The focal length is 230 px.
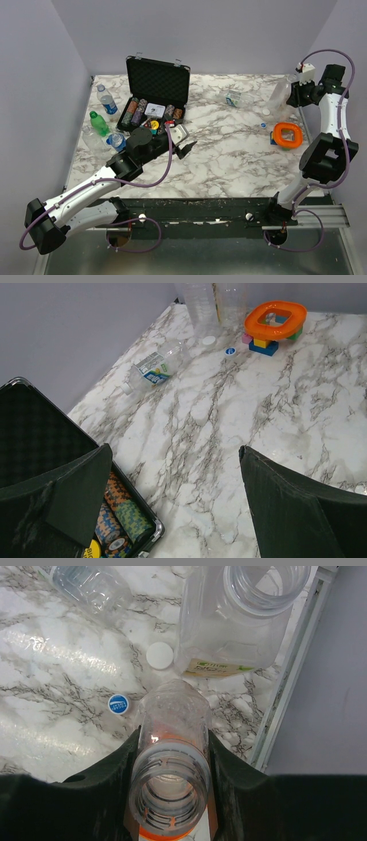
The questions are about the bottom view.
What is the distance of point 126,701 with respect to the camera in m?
0.311

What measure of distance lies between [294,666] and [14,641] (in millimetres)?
414

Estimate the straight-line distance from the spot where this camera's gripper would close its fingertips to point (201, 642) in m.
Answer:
0.063

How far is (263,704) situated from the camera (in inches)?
13.41

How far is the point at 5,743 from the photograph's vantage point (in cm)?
31.8

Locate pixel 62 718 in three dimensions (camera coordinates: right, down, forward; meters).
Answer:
(-0.176, 0.019, 0.321)

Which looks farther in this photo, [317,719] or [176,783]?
[317,719]

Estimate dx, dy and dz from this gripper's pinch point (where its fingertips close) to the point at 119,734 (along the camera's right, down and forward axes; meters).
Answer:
(-0.088, 0.023, 0.179)

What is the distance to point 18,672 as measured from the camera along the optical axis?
1.029 feet

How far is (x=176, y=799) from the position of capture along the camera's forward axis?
0.102 meters

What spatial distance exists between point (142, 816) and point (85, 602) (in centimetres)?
30.2

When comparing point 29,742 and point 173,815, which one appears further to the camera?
point 29,742

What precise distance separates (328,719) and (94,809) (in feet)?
1.001

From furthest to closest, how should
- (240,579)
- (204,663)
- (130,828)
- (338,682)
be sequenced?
(338,682) > (204,663) > (240,579) > (130,828)

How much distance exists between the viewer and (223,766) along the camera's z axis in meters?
0.085

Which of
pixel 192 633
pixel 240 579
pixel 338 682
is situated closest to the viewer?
pixel 240 579

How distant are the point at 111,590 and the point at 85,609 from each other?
1.75 inches

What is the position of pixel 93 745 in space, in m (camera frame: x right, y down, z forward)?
(-0.133, 0.059, 0.326)

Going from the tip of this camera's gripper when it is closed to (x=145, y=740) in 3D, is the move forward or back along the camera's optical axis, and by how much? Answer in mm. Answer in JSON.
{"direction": "back", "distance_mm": 31}

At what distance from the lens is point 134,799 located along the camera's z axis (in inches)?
3.66

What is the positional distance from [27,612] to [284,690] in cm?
39.6

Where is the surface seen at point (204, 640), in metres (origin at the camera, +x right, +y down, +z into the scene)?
(0.013, -0.042, 0.148)

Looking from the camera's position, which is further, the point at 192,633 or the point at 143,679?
the point at 143,679

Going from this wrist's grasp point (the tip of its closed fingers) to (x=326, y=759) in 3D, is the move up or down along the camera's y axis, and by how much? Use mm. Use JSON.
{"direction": "down", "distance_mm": 45}

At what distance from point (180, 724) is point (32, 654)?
0.296 m

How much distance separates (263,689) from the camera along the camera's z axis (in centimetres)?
34.0

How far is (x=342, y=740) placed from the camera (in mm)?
252
